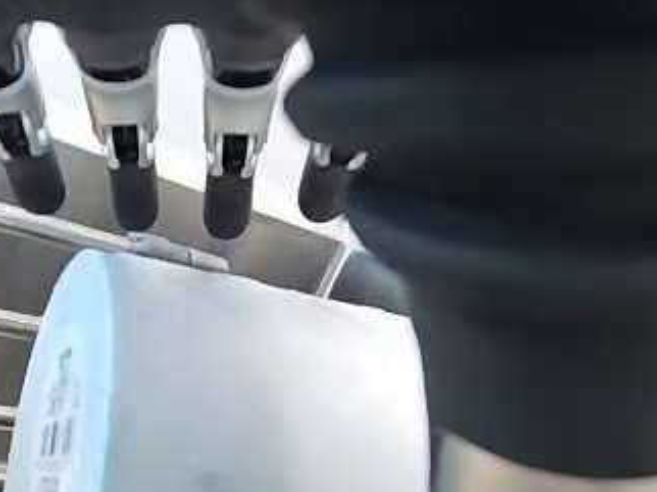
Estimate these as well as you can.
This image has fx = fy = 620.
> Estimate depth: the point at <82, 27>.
7.7 cm.
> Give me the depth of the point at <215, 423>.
9.1 cm from the camera.
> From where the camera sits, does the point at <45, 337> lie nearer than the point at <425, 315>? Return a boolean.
False
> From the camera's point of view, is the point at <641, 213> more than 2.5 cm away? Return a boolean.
True
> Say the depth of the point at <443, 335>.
The camera is 6.3 cm from the point at <443, 335>.
